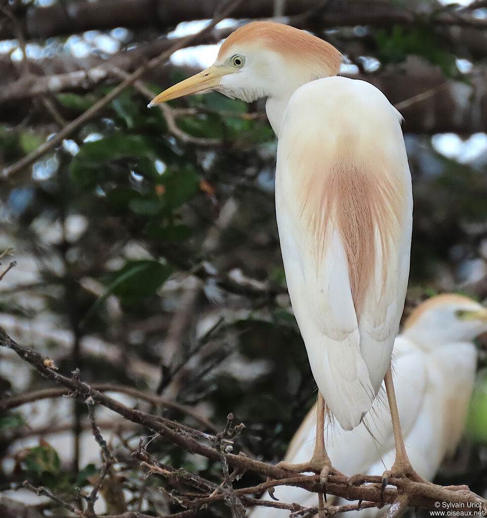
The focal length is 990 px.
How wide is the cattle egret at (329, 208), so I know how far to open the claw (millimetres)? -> Around 96 millimetres across.
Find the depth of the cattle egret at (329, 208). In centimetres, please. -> Somewhere near 69.9 centimetres.
